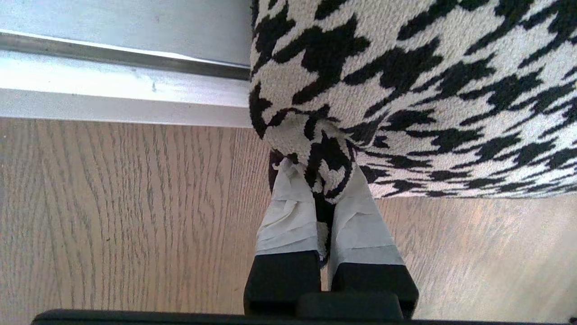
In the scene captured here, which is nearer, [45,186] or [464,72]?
[464,72]

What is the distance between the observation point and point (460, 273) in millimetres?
597

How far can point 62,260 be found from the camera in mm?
227

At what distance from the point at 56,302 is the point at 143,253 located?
72 millimetres

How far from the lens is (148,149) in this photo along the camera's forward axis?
22.6cm

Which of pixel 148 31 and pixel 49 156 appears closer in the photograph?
pixel 148 31

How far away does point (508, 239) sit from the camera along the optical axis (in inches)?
25.58

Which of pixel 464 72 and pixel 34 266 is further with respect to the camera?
pixel 34 266

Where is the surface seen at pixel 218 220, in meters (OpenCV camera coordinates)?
(-0.066, 0.052, 0.280)

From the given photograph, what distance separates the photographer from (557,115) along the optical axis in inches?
4.65

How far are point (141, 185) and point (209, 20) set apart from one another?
0.471 ft

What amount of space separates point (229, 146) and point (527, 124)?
20.3cm

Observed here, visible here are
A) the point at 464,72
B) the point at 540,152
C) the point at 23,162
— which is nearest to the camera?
the point at 464,72

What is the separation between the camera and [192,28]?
0.499 feet

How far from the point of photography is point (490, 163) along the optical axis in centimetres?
14.2

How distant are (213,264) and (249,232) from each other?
47mm

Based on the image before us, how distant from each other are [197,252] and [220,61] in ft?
0.621

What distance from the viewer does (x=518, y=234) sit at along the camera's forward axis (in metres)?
0.669

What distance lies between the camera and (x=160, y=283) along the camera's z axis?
0.275 metres

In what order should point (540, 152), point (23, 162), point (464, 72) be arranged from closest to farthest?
point (464, 72) < point (540, 152) < point (23, 162)

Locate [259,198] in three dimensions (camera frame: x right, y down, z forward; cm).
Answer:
(-2.8, 3.2, 29.3)

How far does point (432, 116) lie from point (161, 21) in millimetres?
133

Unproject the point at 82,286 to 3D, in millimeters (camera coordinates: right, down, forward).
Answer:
(-170, 99, 241)
